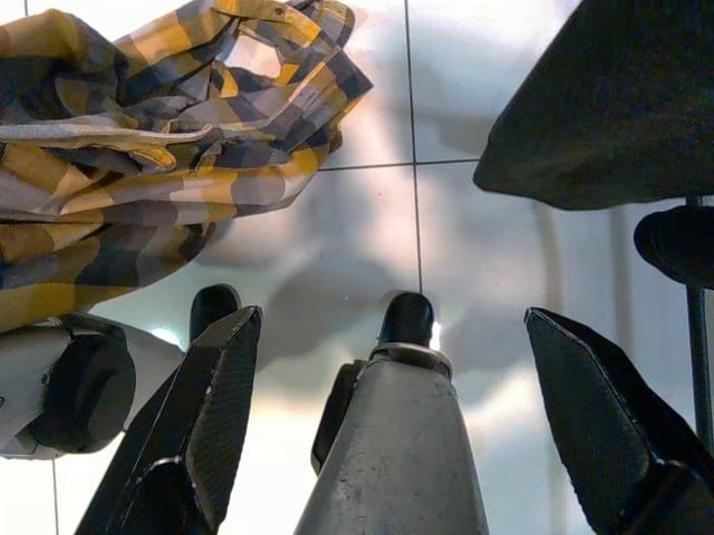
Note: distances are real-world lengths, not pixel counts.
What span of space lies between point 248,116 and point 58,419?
1.243ft

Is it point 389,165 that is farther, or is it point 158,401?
point 389,165

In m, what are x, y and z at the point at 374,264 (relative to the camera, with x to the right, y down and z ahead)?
(0.024, 0.008, 0.641)

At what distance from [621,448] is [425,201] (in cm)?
57.8

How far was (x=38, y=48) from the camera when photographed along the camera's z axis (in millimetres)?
351

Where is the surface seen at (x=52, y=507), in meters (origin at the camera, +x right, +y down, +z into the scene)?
(-0.460, 0.377, 0.678)

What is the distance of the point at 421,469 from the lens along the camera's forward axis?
158 mm

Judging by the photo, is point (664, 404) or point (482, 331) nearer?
point (664, 404)

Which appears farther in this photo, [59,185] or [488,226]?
[488,226]

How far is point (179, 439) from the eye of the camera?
6.8cm

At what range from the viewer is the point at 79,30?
389 millimetres

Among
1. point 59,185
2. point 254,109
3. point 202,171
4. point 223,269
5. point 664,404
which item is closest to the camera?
point 664,404

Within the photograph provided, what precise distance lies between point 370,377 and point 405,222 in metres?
0.41

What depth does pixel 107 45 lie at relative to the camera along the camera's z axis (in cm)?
43.4

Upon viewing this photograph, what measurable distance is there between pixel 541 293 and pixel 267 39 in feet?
1.73

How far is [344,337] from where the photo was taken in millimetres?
643

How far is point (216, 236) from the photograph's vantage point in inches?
25.77

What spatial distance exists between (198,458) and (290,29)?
670mm

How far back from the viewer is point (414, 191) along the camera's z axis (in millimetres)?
640

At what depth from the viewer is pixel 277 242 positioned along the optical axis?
65.0 cm

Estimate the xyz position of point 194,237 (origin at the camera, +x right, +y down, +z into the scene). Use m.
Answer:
(-0.187, -0.024, 0.518)

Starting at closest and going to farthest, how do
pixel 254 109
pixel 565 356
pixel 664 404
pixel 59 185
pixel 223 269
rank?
pixel 664 404
pixel 565 356
pixel 59 185
pixel 254 109
pixel 223 269

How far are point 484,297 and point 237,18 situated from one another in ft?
1.70
